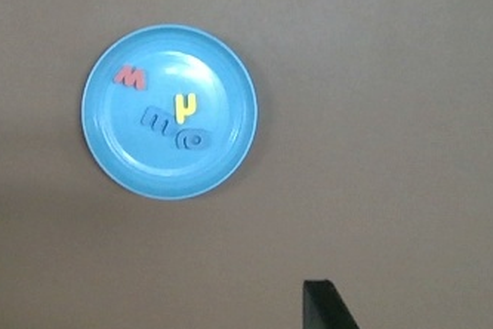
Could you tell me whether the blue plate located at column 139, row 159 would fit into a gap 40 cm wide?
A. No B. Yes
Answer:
B. Yes
